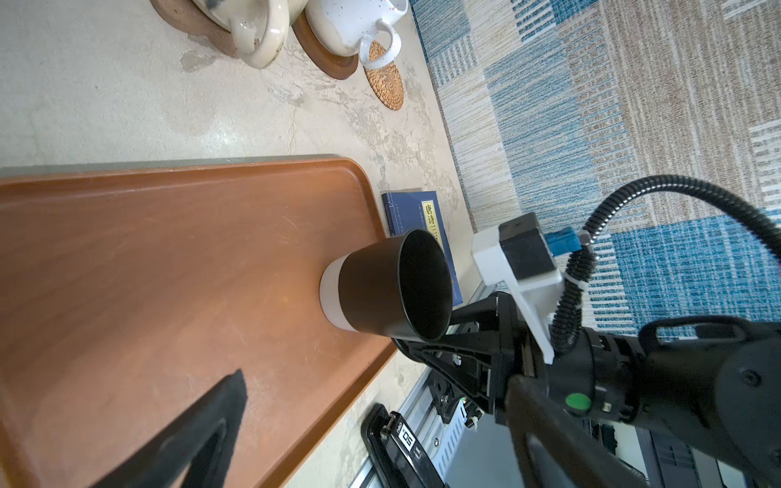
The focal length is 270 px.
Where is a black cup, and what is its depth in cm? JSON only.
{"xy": [386, 287], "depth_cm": 20.9}
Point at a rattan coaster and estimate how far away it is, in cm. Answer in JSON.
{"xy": [386, 77], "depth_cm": 45.5}
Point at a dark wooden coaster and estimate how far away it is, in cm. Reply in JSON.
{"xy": [337, 66], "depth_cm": 34.7}
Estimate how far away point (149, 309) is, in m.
0.167
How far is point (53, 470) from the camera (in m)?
0.128
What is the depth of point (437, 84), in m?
0.685
